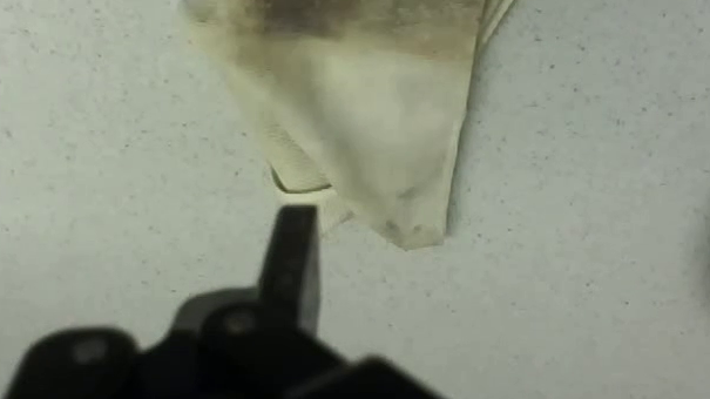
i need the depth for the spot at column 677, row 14 Roughly 390 millimeters
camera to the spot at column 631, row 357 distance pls Roughly 562 millimeters
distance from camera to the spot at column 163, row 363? Roughly 118 millimeters
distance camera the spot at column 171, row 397 Roughly 115 millimeters
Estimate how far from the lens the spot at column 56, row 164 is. Roughly 485 millimeters
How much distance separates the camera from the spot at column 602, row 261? Roughly 503 millimeters
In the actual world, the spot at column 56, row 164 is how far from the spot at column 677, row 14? Roughly 336 millimeters
